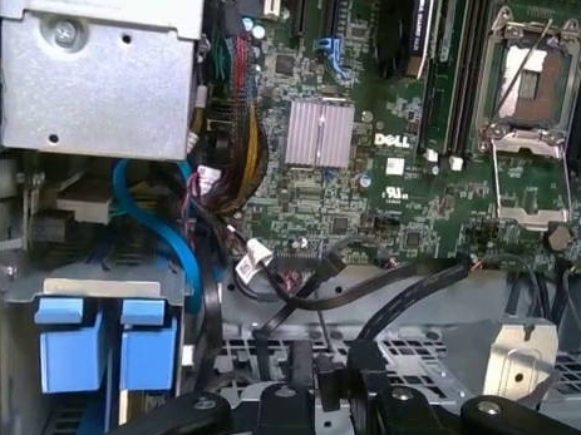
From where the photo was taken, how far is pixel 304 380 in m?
0.124

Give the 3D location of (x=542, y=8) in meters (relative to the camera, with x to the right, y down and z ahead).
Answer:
(0.179, -0.149, 0.346)

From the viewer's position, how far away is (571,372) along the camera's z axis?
37.0cm

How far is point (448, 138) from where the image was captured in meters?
0.347

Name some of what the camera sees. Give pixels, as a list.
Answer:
- light blue cable (165, 233)

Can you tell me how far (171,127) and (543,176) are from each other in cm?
31.3

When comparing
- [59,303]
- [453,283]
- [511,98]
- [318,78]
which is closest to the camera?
[59,303]

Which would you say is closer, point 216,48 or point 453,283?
point 216,48

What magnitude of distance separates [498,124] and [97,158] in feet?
0.899

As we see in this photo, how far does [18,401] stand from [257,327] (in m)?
0.175

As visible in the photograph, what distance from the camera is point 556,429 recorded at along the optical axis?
0.100 meters

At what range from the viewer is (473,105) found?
35.0cm

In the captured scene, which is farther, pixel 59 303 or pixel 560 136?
pixel 560 136

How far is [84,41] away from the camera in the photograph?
0.165 meters

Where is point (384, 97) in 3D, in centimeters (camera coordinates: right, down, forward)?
(6.5, -8.3, 33.9)

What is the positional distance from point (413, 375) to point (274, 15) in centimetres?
25.3

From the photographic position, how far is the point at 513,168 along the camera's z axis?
374 millimetres

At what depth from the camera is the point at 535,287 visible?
40.3 cm
